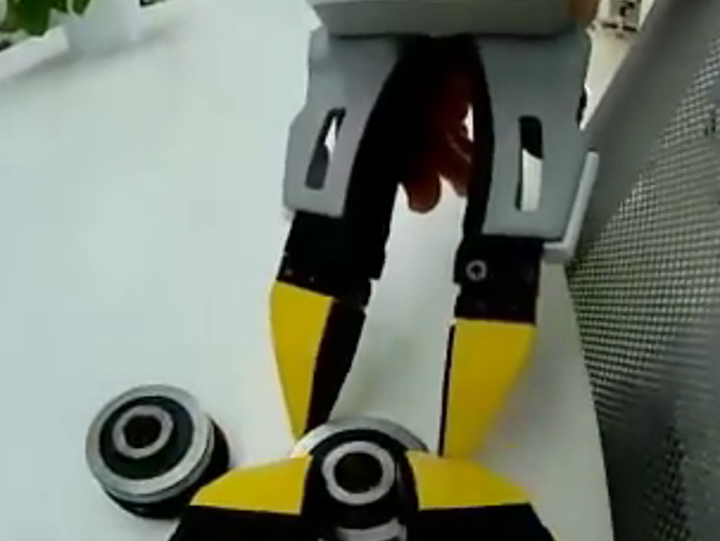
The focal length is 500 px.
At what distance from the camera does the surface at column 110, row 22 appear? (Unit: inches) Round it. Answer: 26 inches
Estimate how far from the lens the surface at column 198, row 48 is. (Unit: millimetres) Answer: 607 millimetres
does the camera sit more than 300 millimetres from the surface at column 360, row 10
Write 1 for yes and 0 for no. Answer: 0
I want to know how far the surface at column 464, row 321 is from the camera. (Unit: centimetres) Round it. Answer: 13 centimetres
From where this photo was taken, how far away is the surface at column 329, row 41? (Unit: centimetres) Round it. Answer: 15 centimetres
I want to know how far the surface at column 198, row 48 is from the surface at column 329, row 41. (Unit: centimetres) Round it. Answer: 55 centimetres
